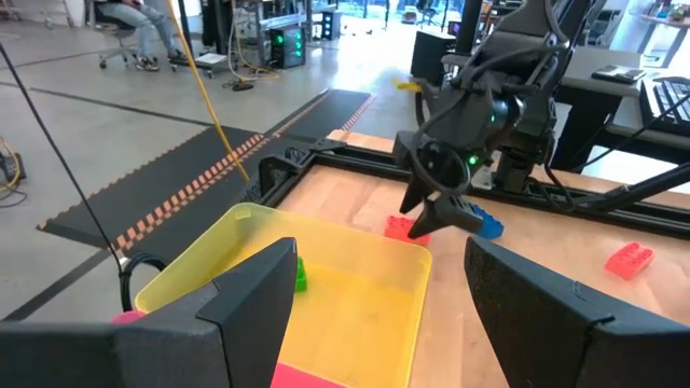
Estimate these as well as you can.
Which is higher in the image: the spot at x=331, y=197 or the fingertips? The spot at x=331, y=197 is higher in the image.
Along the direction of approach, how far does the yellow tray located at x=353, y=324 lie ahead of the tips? Ignoring sideways offset, the yellow tray is ahead of the fingertips along the approach axis by 8.4in.
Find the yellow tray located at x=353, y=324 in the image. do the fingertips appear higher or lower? The fingertips are higher in the image.
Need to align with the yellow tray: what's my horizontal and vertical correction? Lining up the fingers on the yellow tray means moving them 0.2in to the left and 8.1in down.
